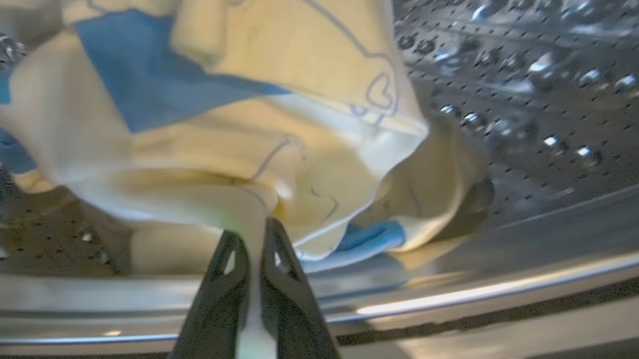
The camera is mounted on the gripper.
### From the camera, how far is point 190,160 (cm)?
9.0 centimetres.

### Is point 395,347 located more distant from the camera compared to point 264,145?
Yes.

### Please estimate how far point 395,347 lies from point 535,327. Measure in cm.
4.3 centimetres.

### Say how far point 64,328 is from point 190,160. Measure in cm.
6.7 centimetres.

### Camera-to-point 283,189 range (cm)?
10.2 centimetres.

